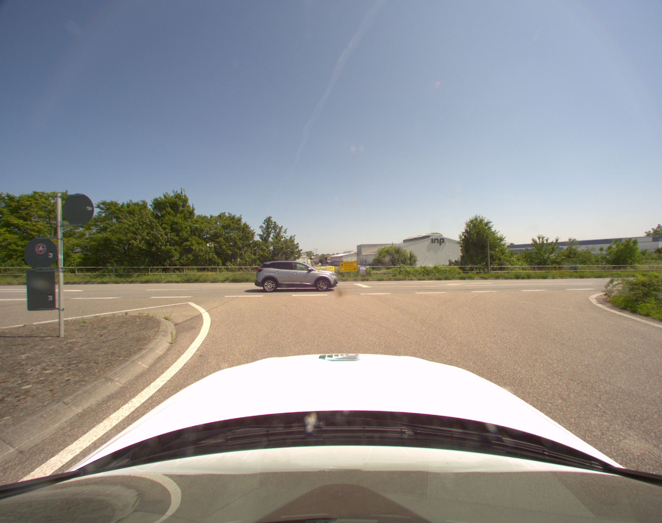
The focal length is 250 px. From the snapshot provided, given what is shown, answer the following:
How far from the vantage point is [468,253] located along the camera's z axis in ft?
95.1

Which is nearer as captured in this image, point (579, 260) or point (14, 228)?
point (14, 228)

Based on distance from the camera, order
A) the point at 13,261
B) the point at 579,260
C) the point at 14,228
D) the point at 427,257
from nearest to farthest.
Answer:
the point at 13,261
the point at 14,228
the point at 579,260
the point at 427,257

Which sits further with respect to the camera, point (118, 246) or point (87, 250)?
point (87, 250)

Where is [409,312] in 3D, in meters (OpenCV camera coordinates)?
(2.17, 1.53, 7.26)

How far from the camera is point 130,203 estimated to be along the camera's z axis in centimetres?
2782

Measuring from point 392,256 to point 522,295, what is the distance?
84.6ft

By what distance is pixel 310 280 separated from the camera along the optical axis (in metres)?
12.8

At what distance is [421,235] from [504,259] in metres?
42.2

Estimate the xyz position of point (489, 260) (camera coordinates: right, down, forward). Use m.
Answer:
(17.46, 0.02, 28.16)

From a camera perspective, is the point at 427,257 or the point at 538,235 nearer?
the point at 538,235

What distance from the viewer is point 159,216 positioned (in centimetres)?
2712

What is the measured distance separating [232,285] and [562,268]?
3896 centimetres

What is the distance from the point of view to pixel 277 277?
12.6 m

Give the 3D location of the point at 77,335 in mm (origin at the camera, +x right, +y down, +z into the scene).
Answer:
(-4811, 1391, 4608)

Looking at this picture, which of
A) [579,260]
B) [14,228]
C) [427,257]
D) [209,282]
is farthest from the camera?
[427,257]

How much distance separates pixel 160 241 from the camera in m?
23.5

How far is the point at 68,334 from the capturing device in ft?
15.4

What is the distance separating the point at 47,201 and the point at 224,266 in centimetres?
1992

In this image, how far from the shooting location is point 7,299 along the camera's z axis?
9.84m

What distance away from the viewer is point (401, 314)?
7.05m

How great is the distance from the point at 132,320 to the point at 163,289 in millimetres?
9560

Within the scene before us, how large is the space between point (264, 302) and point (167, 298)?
4.50 m
